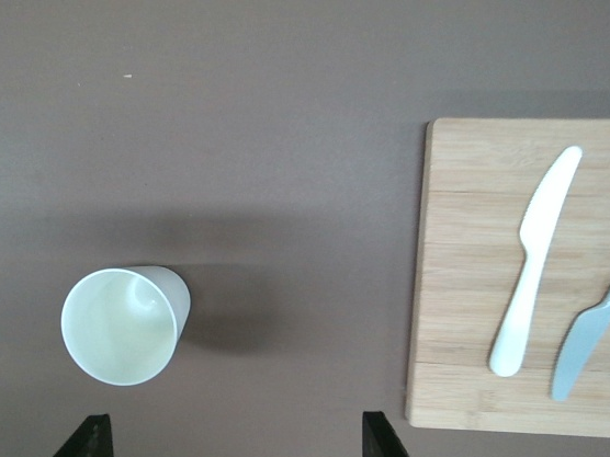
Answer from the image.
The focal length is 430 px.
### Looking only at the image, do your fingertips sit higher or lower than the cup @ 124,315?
lower

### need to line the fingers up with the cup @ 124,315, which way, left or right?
left

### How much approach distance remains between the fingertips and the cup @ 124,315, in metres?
0.168

